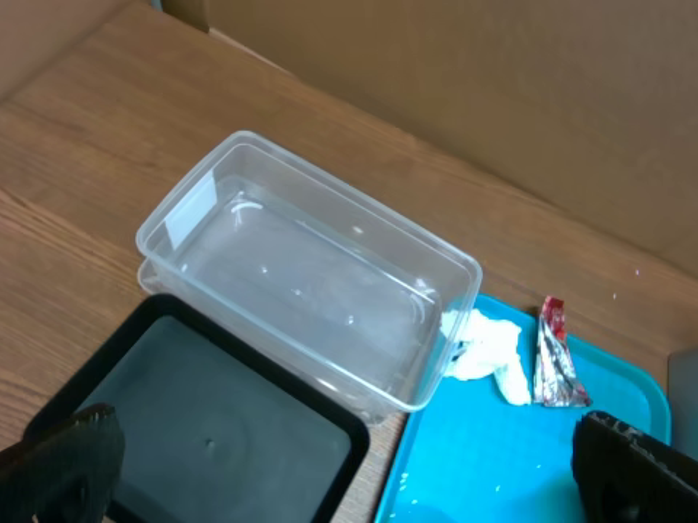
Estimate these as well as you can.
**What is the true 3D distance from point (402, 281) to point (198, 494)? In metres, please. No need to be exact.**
0.32 m

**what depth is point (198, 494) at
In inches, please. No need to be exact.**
17 in

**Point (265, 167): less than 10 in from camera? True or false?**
false

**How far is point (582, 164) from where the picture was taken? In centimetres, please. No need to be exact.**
64 cm

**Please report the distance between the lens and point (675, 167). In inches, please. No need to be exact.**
23 in

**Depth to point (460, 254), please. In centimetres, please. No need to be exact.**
50 cm

